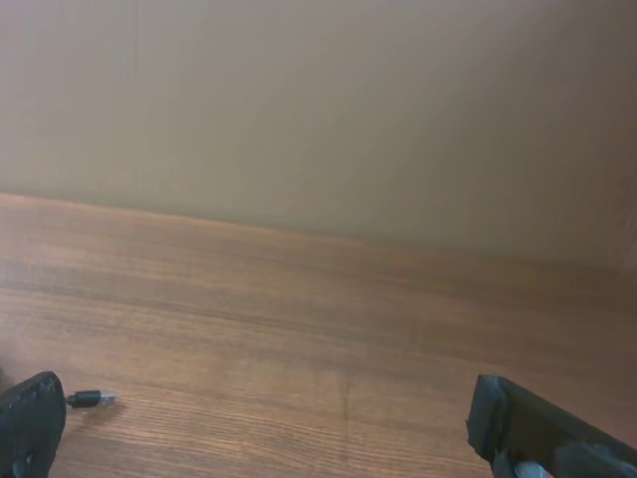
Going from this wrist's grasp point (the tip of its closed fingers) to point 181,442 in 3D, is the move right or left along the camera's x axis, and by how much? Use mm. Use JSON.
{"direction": "left", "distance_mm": 84}

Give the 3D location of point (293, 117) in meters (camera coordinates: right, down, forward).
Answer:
(-0.035, -0.165, 0.584)

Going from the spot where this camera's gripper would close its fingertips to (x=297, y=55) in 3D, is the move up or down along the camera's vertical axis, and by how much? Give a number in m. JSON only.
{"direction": "up", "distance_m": 0.271}

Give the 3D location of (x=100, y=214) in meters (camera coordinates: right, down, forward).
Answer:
(-0.310, -0.035, 0.582)

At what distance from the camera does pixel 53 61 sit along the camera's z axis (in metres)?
0.534

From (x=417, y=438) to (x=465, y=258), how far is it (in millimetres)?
365

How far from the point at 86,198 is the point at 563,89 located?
2.226ft

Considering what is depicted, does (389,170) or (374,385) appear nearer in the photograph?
(374,385)

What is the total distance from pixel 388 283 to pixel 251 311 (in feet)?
0.608

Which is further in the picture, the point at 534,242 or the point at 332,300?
the point at 534,242

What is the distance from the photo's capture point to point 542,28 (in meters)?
0.557

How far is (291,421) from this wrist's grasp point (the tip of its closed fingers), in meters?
0.250

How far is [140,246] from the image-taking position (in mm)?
519

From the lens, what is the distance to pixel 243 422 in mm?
312

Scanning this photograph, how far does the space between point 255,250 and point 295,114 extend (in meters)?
0.191

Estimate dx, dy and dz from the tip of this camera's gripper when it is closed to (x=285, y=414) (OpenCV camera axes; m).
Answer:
(-0.015, 0.099, 0.232)

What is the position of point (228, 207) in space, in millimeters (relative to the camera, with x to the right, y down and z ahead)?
(-135, -47, 633)

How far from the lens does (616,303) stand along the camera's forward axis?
597 mm

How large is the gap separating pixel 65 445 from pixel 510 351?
0.405 metres

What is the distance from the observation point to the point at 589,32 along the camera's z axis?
563 millimetres

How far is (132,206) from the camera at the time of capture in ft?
2.044

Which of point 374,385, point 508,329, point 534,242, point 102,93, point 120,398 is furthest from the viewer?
point 534,242

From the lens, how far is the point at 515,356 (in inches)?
17.67

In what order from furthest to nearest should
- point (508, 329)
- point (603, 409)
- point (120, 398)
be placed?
1. point (508, 329)
2. point (603, 409)
3. point (120, 398)

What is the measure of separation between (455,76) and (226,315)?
16.57 inches

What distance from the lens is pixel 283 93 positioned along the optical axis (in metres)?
0.570

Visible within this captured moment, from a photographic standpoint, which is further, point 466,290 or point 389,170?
point 389,170
